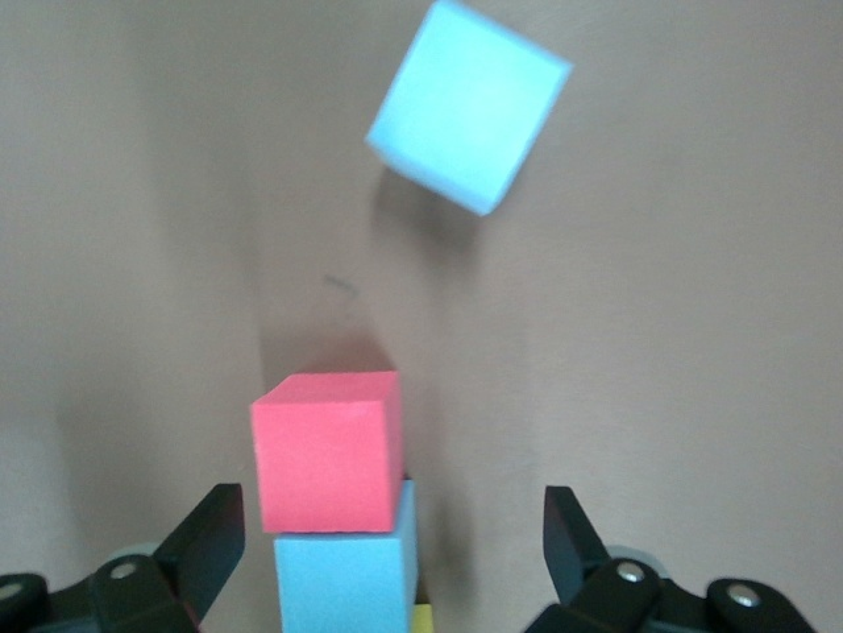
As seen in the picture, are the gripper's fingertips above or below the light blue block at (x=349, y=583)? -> above
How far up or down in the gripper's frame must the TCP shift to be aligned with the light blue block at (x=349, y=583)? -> down: 2.4 inches
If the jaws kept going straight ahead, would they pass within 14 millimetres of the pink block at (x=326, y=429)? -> no
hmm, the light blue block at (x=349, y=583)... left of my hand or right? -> left
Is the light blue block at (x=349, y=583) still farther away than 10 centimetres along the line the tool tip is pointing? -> no
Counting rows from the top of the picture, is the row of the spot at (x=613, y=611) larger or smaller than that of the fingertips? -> larger
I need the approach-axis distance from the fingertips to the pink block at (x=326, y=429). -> approximately 2.2 inches
